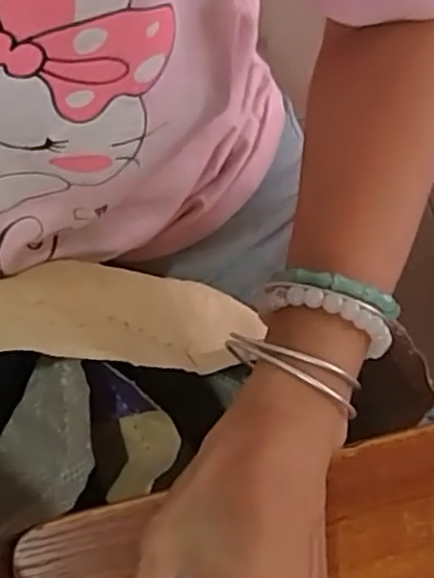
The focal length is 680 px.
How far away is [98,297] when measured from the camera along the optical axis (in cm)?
32.5

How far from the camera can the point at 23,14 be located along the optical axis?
18.3 cm

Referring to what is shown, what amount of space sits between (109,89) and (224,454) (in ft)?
0.419

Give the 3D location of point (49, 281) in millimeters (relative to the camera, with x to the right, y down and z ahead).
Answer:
(-81, -2, 328)

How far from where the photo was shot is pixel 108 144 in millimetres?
257

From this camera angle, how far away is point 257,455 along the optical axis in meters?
0.233

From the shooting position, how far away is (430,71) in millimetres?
283

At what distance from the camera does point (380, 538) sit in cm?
28.2

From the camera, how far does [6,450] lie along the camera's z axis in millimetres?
397

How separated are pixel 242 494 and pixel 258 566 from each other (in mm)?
24

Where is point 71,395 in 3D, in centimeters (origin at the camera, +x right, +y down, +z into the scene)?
(-7.7, 5.7, 35.2)

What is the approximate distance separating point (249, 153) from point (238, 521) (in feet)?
0.912

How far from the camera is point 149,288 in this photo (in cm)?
34.4

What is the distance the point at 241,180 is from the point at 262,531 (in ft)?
0.881

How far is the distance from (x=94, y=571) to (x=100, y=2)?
0.209 meters

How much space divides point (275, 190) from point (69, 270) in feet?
0.548

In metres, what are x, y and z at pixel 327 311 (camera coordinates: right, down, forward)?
(0.042, 0.009, 0.260)

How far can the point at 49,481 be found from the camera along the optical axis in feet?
1.196
